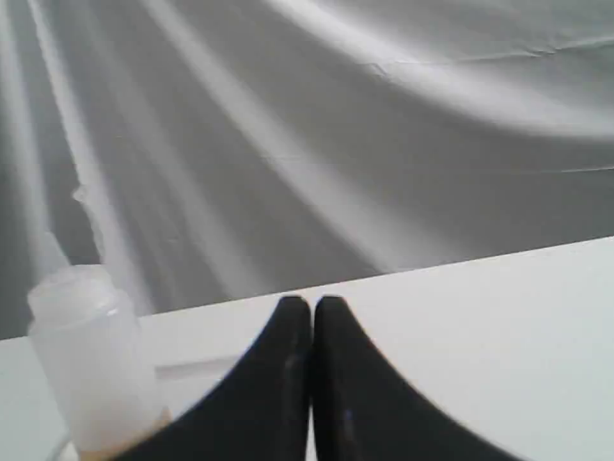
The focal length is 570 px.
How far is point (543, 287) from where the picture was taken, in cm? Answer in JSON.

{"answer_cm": 62.1}

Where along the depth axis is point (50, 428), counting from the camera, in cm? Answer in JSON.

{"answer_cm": 52.8}

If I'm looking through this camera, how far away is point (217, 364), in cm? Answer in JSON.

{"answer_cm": 58.5}

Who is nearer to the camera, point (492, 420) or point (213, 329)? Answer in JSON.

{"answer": "point (492, 420)"}

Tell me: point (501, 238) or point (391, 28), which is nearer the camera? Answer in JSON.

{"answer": "point (391, 28)"}

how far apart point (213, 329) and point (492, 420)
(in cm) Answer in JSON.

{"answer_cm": 33.4}

